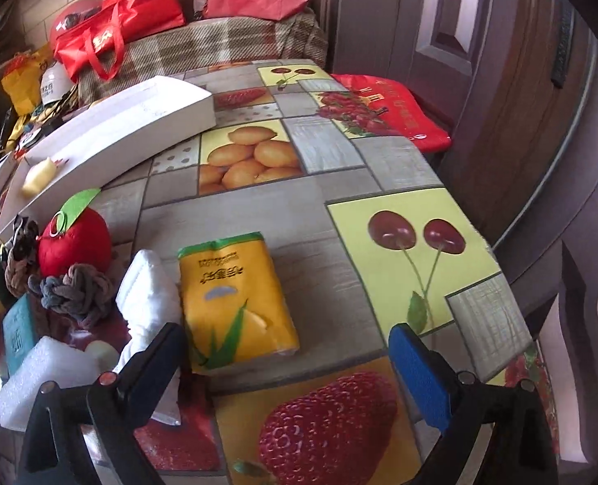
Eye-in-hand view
Work out how far the spot at [191, 392] is from the camera's viewpoint. (Unit: m) Roughly is fine. Answer in JSON.
Answer:
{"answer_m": 0.11}
Estimate the distance between the camera and the spot at [301, 265]. (Unit: m) Roughly is fine. Answer in JSON.
Answer:
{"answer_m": 0.17}
How far does the spot at [237, 455] lie from the point of view of this shot, in m? Roughly is fine. Answer in JSON.
Answer:
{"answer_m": 0.09}
Distance, the spot at [430, 72] to the spot at [237, 455], in m? Roughly is fine. Answer in JSON.
Answer:
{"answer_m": 0.74}
how far is the spot at [191, 392] from the spot at [301, 265] in real life
(Unit: m) Roughly is fine. Answer in JSON.
Answer:
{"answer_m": 0.11}
Which would the camera see as farther away: the spot at [488, 297] or the spot at [161, 104]? Answer in JSON.
Answer:
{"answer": "spot at [161, 104]"}
Which is the far one, the spot at [345, 364] or the spot at [430, 72]? Answer in JSON.
Answer:
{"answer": "spot at [430, 72]"}
